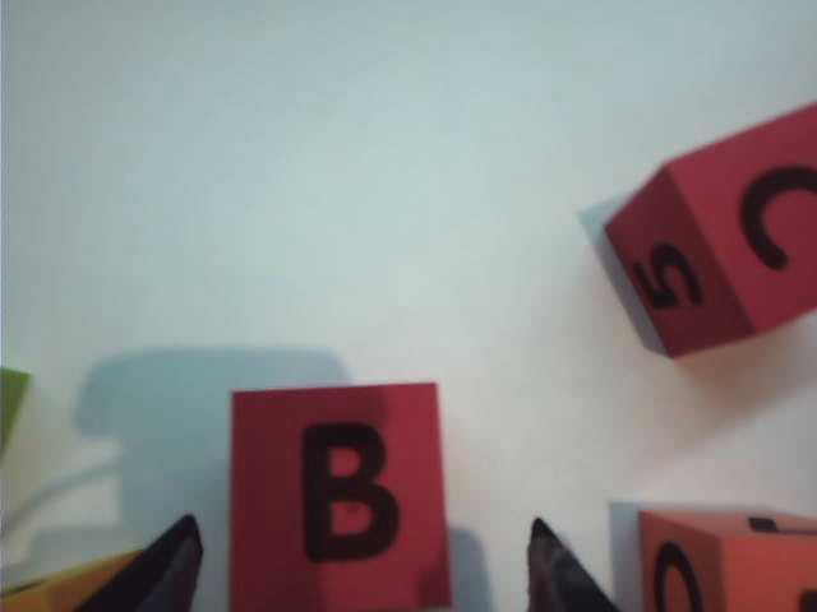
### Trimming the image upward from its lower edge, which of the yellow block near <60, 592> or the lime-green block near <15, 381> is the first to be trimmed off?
The yellow block

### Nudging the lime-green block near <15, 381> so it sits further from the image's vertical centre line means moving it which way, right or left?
Left

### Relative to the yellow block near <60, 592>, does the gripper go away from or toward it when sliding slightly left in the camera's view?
Toward

